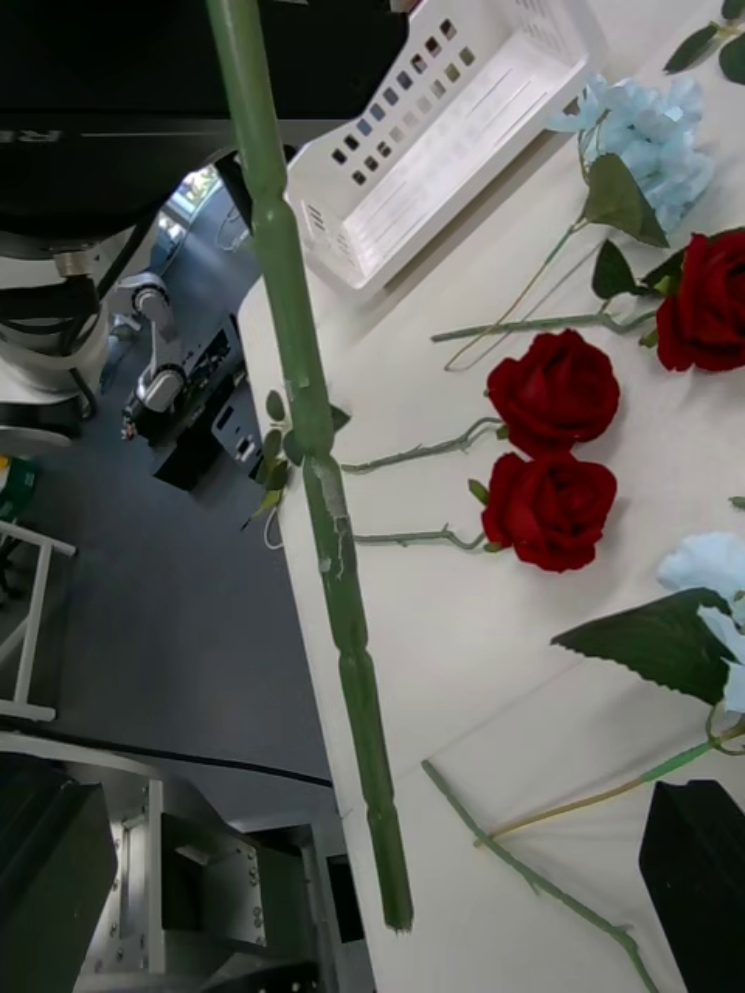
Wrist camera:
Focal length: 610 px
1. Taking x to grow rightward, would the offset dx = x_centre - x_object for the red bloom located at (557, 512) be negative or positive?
Negative
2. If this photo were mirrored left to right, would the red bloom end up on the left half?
Yes
